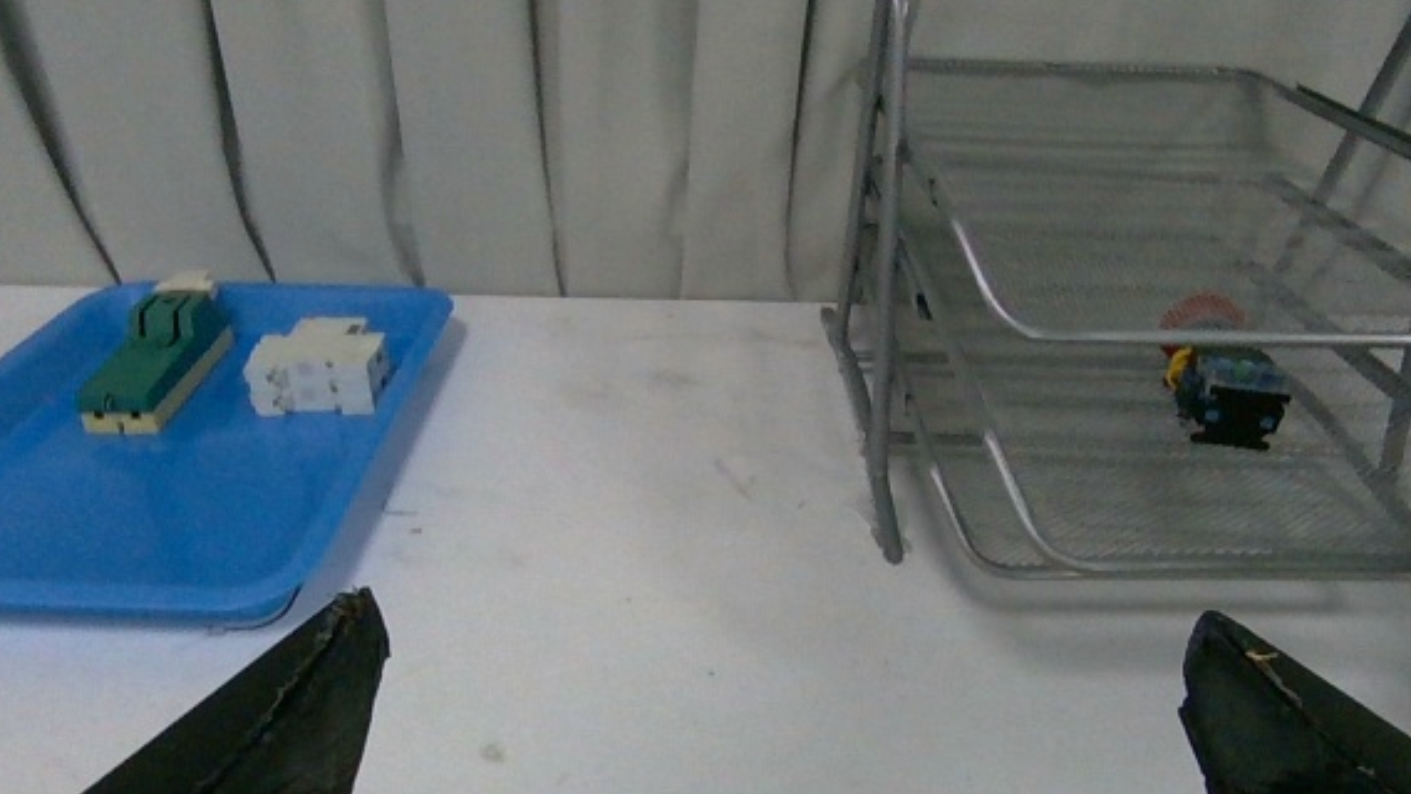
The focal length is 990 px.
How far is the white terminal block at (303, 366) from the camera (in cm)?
58.2
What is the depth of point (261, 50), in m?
0.635
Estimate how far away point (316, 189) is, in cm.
69.1
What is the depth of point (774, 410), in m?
0.621
